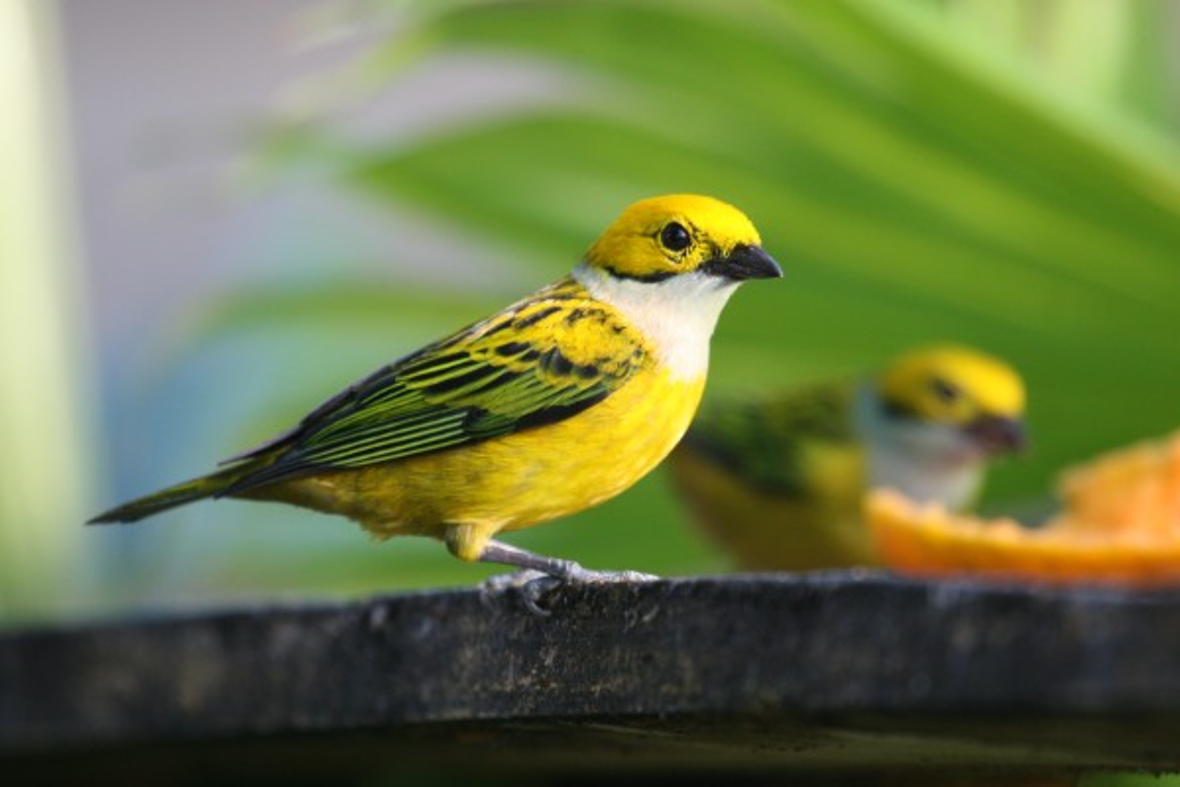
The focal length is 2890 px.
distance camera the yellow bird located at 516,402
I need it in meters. 0.506
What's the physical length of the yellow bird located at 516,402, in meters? 0.126
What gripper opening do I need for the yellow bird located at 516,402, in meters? 0.048
